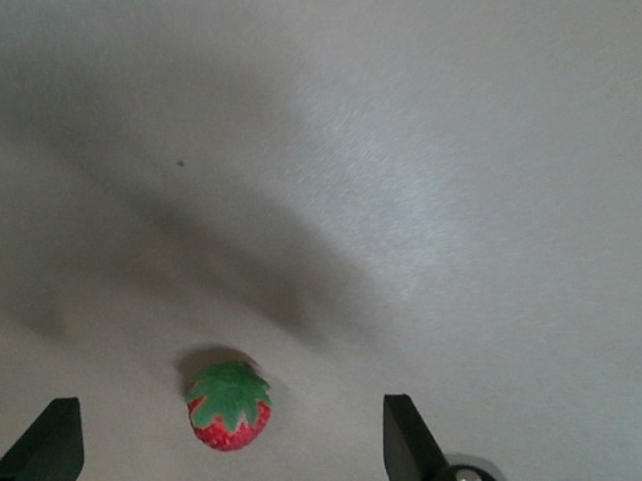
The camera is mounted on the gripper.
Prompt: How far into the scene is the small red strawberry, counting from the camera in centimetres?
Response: 17.6 centimetres.

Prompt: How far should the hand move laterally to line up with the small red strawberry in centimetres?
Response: 0.3 centimetres left.

